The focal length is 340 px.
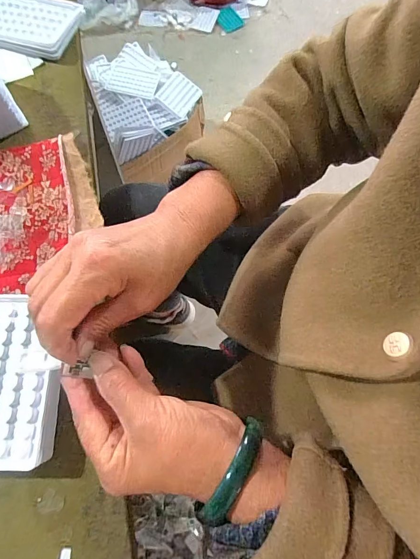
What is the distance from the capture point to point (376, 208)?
18.2 centimetres

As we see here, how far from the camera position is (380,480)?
0.178m

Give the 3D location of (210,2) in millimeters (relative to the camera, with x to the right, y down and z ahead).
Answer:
(1, -1219, 1412)

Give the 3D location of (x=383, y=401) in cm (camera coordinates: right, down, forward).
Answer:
(8.9, 6.2, 18.5)

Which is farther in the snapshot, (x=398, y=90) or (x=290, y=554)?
(x=398, y=90)

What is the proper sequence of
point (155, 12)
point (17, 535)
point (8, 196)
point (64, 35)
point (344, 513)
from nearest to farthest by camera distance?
1. point (344, 513)
2. point (17, 535)
3. point (8, 196)
4. point (64, 35)
5. point (155, 12)

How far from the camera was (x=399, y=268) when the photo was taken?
18.2 centimetres

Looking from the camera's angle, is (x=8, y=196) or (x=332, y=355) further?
(x=8, y=196)

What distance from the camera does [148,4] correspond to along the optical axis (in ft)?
4.580

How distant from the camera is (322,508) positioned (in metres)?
0.207

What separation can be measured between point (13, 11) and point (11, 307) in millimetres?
410

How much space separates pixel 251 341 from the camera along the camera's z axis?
0.342 meters

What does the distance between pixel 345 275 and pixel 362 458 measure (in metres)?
0.096

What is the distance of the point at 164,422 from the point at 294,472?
0.086 meters

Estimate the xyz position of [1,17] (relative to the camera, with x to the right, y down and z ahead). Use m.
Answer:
(-0.273, -0.344, 0.413)

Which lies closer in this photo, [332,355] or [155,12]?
[332,355]

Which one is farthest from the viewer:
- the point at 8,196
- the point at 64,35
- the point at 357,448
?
the point at 64,35

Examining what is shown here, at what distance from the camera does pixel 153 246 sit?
0.230 meters

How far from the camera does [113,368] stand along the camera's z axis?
23.7 cm

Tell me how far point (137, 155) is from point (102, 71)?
0.260m

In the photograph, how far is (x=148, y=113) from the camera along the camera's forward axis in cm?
84.4

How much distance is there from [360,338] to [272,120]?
0.176 meters

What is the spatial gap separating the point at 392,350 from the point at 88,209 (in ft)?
0.948
